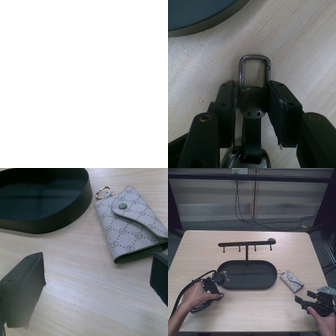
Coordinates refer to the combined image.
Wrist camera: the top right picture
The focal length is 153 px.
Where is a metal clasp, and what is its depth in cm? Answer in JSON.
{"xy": [255, 70], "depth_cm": 10.7}
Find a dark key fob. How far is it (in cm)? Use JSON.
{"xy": [250, 105], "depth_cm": 8.9}
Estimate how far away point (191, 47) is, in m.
0.10
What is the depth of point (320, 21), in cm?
10.4
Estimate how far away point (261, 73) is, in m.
0.11
